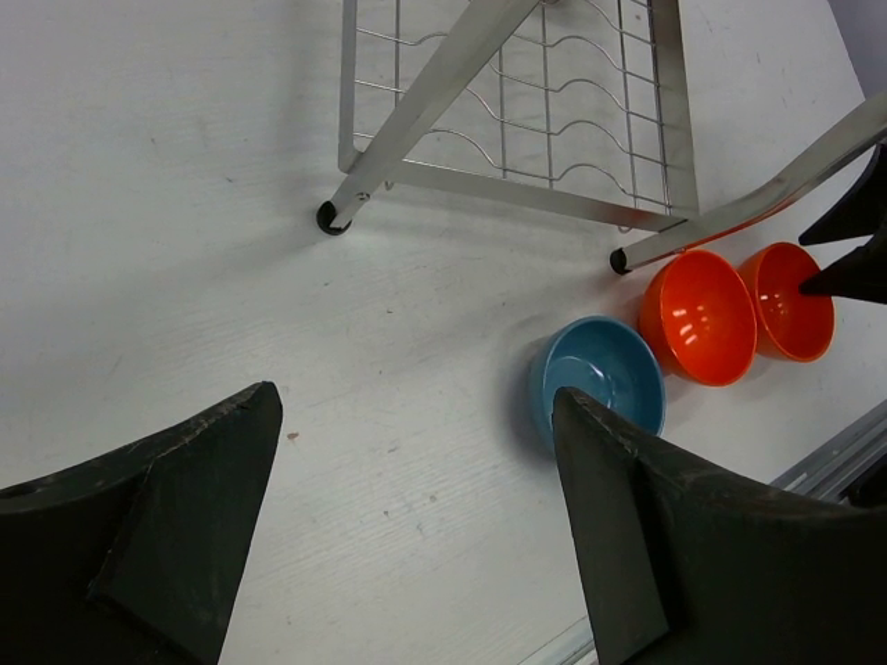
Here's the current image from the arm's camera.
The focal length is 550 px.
### Is the blue bowl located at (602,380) located on the left relative to the gripper in this image?
No

### Distance from the jaw tips to the blue bowl along the approach axis? Report lengths in cm. Number only.
17.2

